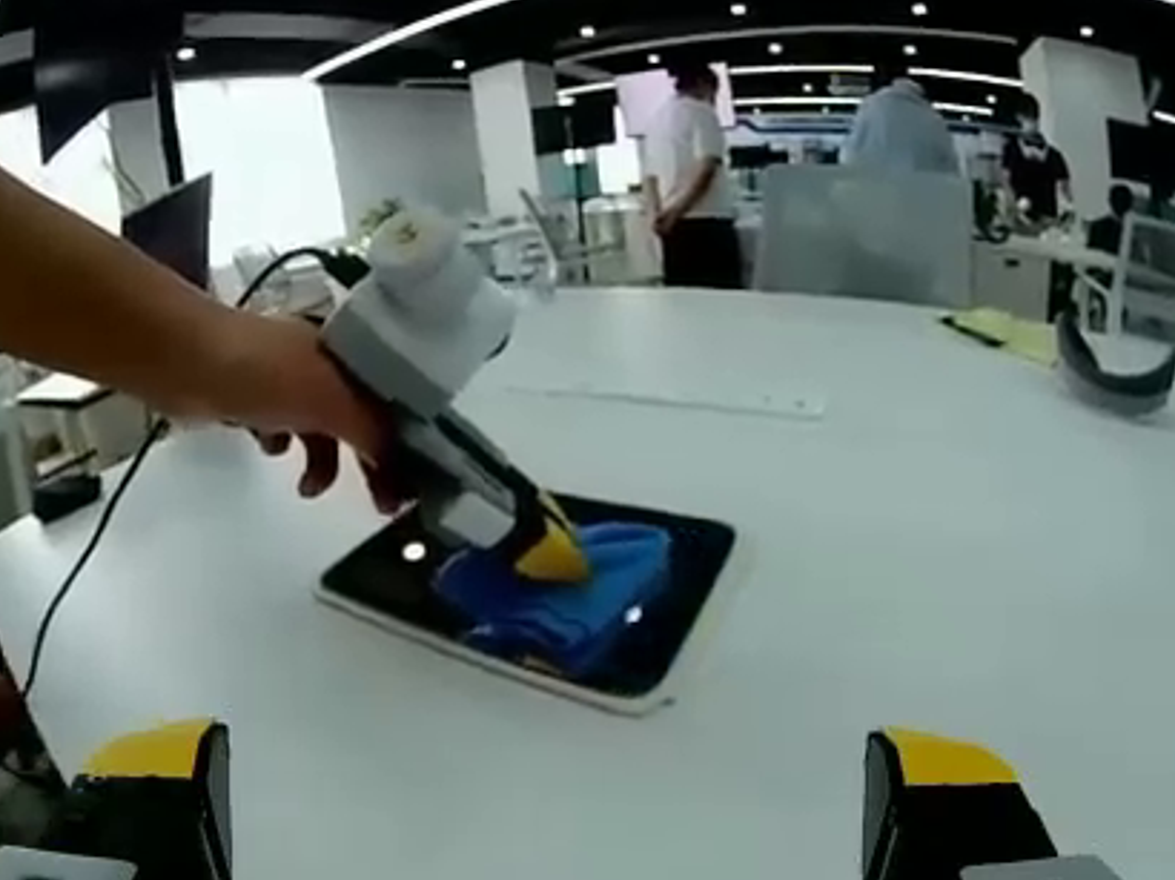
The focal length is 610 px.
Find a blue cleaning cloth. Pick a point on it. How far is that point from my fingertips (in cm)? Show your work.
Where the fingertips would meet: pixel (565, 708), depth ≈ 12.8 cm
Blue cleaning cloth: pixel (571, 623), depth ≈ 28.9 cm
Forward = object depth - fingertip depth = 28.9 - 12.8 = 16.1 cm
Right of the fingertips ≈ 1.7 cm
Down from the fingertips ≈ 2.4 cm
Total distance = sqrt(forward^2 + right^2 + down^2) = sqrt(16.1^2 + 1.7^2 + 2.4^2) = 16.4 cm
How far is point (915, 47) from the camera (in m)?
4.086
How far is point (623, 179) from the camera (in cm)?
470.1
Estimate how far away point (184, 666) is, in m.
0.309
